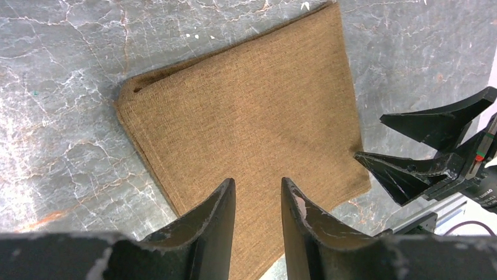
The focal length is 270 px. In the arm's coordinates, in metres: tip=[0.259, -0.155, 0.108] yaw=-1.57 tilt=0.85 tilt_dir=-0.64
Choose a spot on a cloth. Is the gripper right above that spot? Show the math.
Cloth: pixel (242, 114)
Spot straight below the gripper: (192, 148)
Error right in the picture ≈ 0.049 m
Error up in the picture ≈ 0.026 m
Picture right, in the arm's axes = (cos(yaw), sin(yaw)) = (cos(-1.57), sin(-1.57)) = (0.001, -1.000)
Picture up, in the arm's axes = (-sin(yaw), cos(yaw)) = (1.000, 0.001)
Move = error right × picture right + error up × picture up = 0.049 × (0.001, -1.000) + 0.026 × (1.000, 0.001) = (0.026, -0.049) m
Goal = tip + move = (0.259, -0.155) + (0.026, -0.049) = (0.285, -0.204) m
Distance to move = √(0.026² + (-0.049)²) = 0.055 m
Lined up (within 0.02 m)? 0.055 ≥ 0.02, so no
